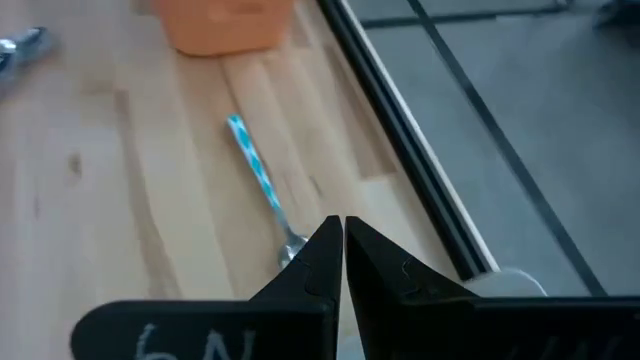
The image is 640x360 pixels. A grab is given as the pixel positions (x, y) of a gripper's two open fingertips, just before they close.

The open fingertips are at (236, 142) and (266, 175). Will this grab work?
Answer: No

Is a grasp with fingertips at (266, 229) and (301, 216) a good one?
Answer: No

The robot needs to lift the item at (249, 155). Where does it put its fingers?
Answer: [[237, 169], [269, 157]]

